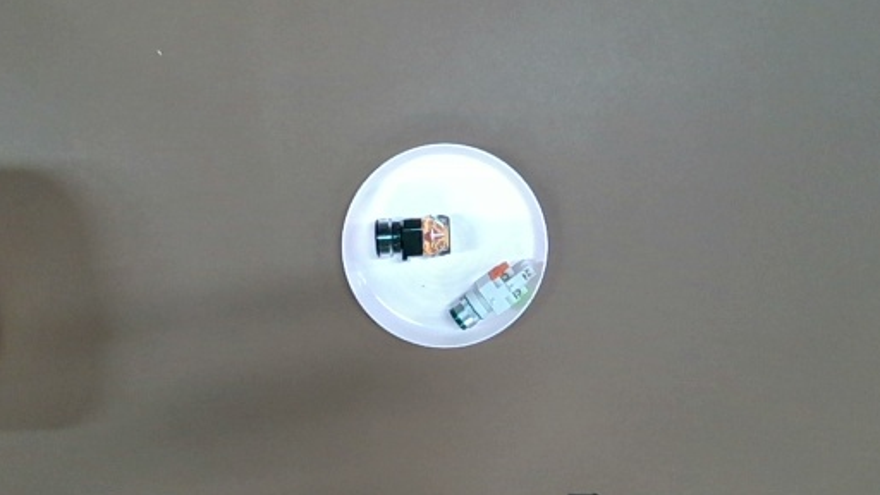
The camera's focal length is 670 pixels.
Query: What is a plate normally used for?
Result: Serving or holding food
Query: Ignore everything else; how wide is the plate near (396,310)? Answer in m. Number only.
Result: 0.187
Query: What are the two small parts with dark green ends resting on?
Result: A round white plate
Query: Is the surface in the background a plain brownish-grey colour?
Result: Yes, the background surface is a plain brownish-grey.
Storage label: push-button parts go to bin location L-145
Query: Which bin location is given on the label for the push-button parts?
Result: L-145
